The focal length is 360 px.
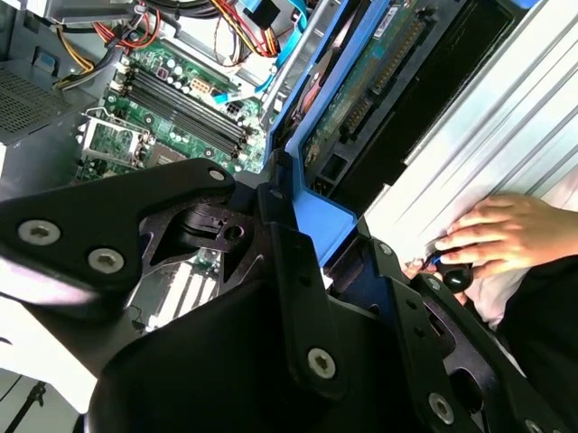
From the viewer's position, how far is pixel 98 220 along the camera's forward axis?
7.4 centimetres

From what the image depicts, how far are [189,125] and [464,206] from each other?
36.1 cm

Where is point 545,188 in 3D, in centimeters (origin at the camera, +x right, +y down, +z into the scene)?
(32.8, -3.3, 45.1)

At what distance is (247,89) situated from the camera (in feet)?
1.099

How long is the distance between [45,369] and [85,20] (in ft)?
0.921

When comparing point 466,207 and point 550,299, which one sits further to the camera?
point 550,299

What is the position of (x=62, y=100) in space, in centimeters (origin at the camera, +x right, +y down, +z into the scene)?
(-23.1, -11.7, 36.3)

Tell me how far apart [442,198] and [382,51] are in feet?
1.278

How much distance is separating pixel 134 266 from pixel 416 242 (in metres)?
0.480

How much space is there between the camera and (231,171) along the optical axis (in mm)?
433

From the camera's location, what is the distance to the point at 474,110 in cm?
40.6

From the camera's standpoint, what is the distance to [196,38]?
0.369m

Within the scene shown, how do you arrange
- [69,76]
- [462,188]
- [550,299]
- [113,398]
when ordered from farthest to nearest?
[550,299] → [462,188] → [69,76] → [113,398]

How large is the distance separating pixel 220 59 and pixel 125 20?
94 millimetres

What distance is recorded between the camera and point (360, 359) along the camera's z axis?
79 mm

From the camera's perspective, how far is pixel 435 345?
0.283ft

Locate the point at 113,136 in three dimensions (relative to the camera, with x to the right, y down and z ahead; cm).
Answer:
(-20.3, -9.1, 41.4)

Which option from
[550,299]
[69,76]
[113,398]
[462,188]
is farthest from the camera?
[550,299]

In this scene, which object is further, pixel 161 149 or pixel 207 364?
pixel 161 149

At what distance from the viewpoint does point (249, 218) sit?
4.36 inches

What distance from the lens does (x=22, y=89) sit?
1.115 ft

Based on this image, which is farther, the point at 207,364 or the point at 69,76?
the point at 69,76

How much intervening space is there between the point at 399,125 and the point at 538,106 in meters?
0.386
